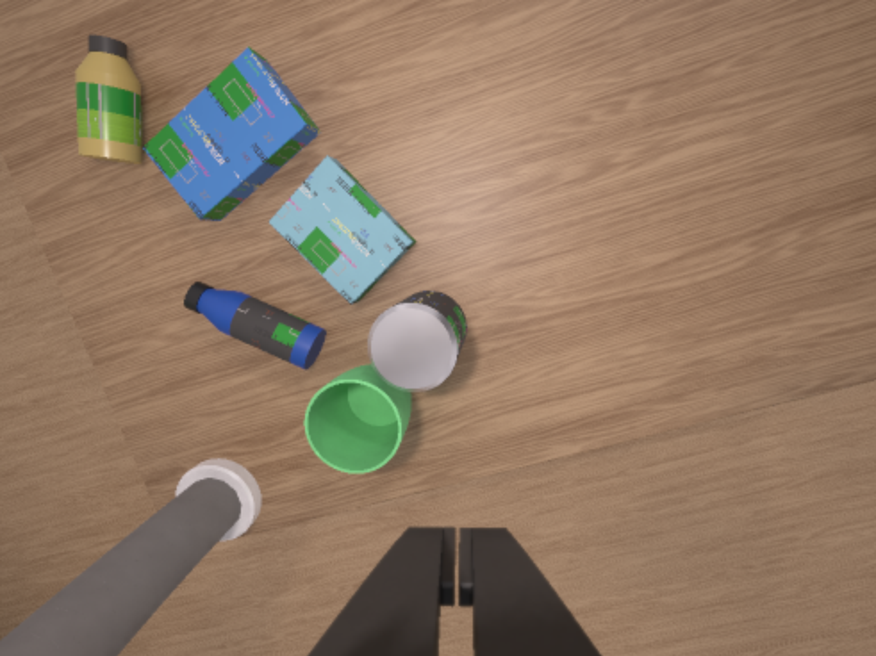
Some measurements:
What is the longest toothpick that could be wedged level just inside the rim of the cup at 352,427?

approximately 8.0 cm

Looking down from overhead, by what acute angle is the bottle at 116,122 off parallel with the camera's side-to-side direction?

approximately 84°

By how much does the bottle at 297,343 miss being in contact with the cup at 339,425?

approximately 3.4 cm

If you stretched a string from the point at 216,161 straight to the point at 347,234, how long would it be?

approximately 13.3 cm

